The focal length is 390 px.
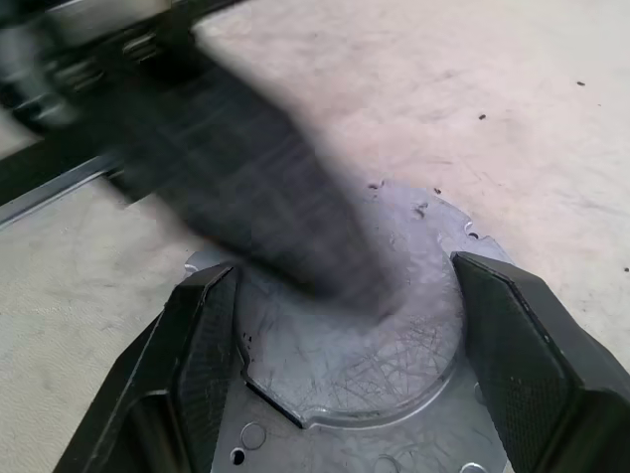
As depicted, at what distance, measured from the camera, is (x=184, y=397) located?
6.2 centimetres

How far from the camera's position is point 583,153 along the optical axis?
0.570 ft

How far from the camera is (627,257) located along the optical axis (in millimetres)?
142

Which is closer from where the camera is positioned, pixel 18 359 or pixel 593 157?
pixel 18 359

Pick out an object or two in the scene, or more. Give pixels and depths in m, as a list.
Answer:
- lid [375,345]: 0.093 m

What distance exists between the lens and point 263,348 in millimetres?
92

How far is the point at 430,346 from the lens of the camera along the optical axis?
0.094 metres

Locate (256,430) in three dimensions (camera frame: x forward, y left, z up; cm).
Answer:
(8.5, 1.3, -4.3)

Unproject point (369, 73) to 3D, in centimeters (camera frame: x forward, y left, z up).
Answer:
(21.9, -3.0, 9.2)

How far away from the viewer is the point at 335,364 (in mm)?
89

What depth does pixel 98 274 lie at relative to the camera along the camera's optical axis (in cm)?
14.7

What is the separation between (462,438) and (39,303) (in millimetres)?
147

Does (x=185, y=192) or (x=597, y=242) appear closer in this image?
(x=185, y=192)

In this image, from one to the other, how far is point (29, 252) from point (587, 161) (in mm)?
240

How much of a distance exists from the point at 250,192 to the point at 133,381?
0.041m

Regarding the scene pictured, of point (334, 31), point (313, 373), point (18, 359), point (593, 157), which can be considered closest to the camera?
point (313, 373)

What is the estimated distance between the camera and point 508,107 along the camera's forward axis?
194 mm

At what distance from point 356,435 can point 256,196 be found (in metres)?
0.055
